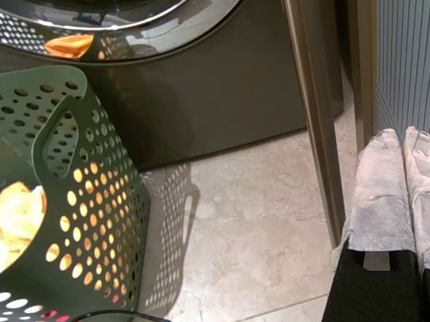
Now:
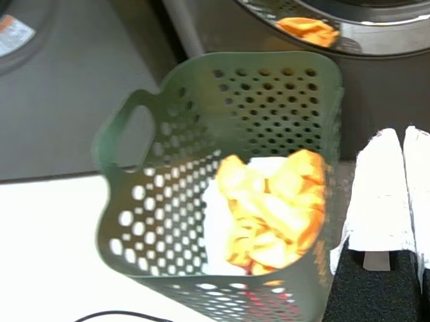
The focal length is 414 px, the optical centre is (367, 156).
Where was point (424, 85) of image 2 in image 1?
[199, 80]
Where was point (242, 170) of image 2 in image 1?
[19, 196]
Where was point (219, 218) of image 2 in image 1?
[0, 249]
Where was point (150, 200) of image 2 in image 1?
out of view
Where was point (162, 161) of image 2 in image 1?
out of view
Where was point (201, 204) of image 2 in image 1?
out of view
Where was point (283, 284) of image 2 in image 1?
[15, 296]
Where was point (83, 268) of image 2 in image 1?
out of view
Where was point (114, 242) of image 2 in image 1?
out of view
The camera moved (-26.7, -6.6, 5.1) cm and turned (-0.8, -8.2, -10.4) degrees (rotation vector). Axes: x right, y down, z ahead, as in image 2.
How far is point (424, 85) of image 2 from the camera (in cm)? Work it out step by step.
Same point in image 1: (199, 80)
Lens distortion: small
With the camera's turn undone = (199, 80) rotated by (0.8, 8.2, 10.4) degrees = (280, 55)
Parallax in x = 280 − 424 = -144 px
Pixels from centre = 280 − 367 = -87 px
Depth = (focal length × move right − pixels from centre × move ahead) ÷ parallax = (414 × (-26.7) − (-87) × 5.1) ÷ (-144) = (-11053.8 − (-443.7)) ÷ (-144) = -10610.1 ÷ (-144) = 73.7 cm
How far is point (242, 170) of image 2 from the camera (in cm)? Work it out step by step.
Same point in image 1: (19, 196)
Lens distortion: small
With the camera's turn undone = (19, 196) rotated by (0.8, 8.2, 10.4) degrees = (109, 134)
Parallax in x = 109 − 242 = -133 px
Pixels from centre = 109 − 367 = -258 px
Depth = (focal length × move right − pixels from centre × move ahead) ÷ parallax = (414 × (-26.7) − (-258) × 5.1) ÷ (-133) = (-11053.8 − (-1315.8)) ÷ (-133) = -9738 ÷ (-133) = 73.2 cm
